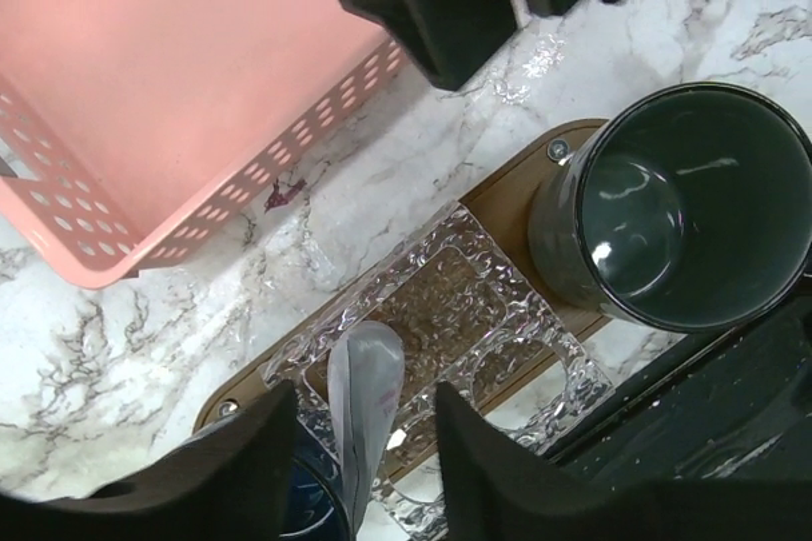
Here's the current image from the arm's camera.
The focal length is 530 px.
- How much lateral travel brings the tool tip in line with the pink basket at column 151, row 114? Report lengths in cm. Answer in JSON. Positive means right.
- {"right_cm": -12.6}
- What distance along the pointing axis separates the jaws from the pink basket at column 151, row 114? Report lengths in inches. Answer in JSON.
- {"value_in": 7.7}
